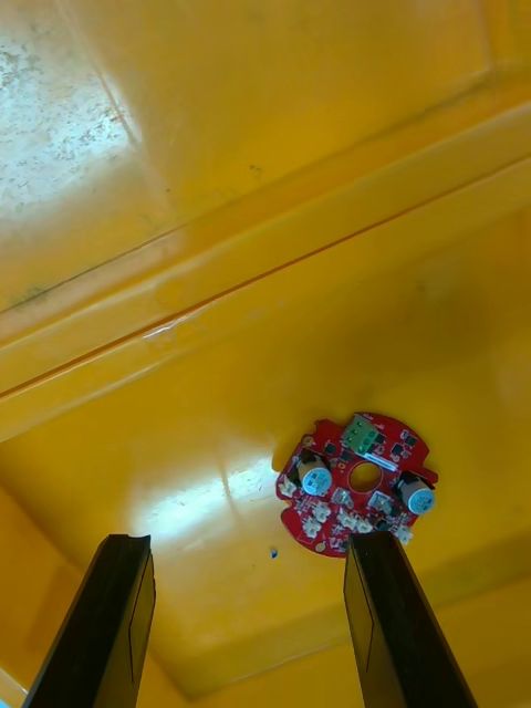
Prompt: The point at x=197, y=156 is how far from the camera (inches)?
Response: roughly 7.3 in

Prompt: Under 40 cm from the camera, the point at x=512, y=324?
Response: yes

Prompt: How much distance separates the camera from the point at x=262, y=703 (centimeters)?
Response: roughly 30.2 cm

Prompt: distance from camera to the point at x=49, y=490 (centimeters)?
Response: roughly 24.5 cm

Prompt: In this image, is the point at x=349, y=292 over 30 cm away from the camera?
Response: no

